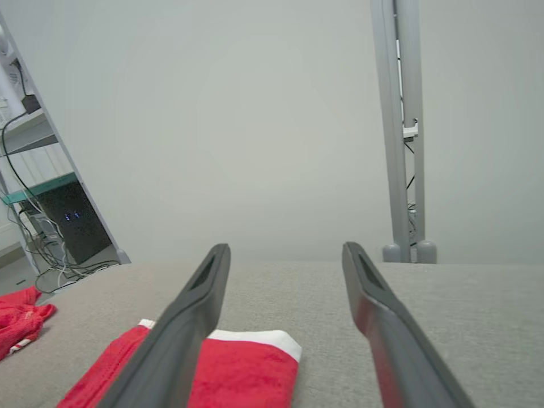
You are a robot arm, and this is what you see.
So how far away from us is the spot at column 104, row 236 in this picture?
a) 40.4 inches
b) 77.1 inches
b) 77.1 inches
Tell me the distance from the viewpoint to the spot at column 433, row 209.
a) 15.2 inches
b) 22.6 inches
b) 22.6 inches
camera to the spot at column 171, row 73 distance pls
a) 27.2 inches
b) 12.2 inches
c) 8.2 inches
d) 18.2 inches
a) 27.2 inches
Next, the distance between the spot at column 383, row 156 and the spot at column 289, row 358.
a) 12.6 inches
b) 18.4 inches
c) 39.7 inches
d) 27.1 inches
b) 18.4 inches
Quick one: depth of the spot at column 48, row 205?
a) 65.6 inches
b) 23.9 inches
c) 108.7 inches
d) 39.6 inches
a) 65.6 inches
